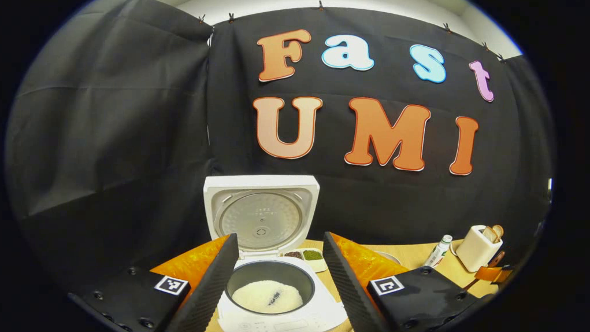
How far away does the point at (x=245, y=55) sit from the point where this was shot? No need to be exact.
79 cm
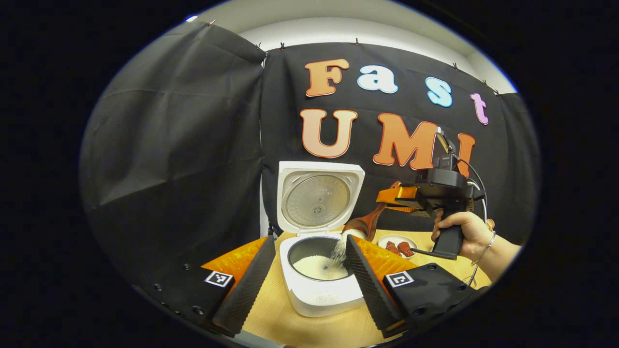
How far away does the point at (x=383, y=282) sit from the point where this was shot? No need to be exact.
6 cm
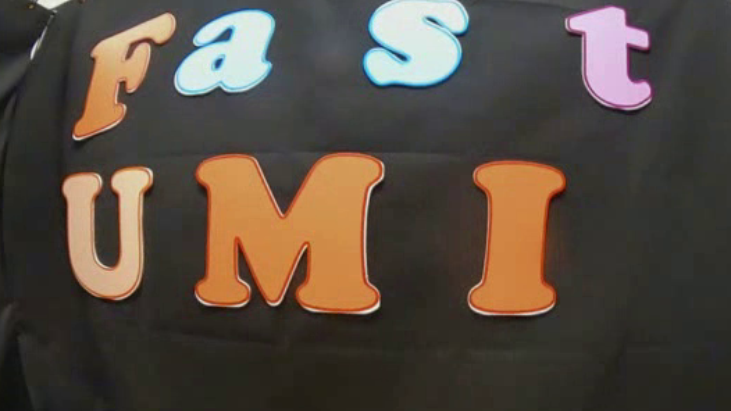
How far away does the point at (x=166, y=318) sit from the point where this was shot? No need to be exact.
85 cm
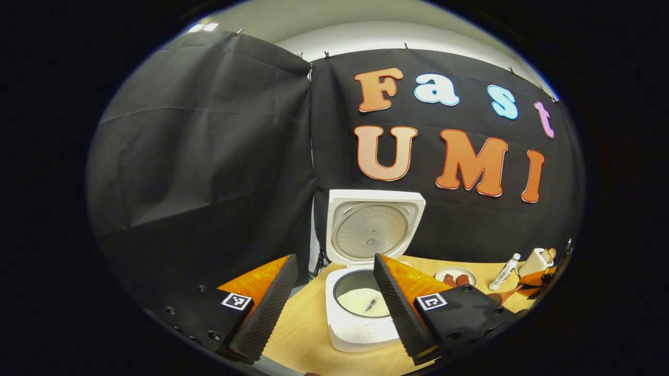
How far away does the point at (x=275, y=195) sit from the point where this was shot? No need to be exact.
80 cm
